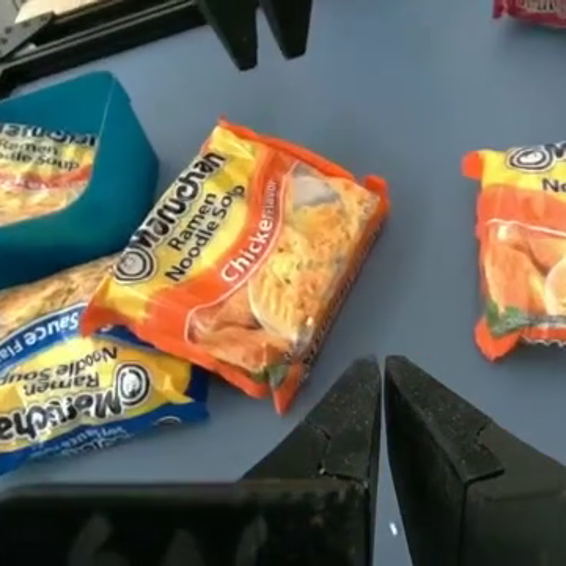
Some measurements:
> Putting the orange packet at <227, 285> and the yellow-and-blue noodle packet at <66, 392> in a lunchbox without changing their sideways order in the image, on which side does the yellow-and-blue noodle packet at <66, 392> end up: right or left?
Left
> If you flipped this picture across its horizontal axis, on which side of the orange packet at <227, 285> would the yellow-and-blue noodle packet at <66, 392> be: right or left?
Left
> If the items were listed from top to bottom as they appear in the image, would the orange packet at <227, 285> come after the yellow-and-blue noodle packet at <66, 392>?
No
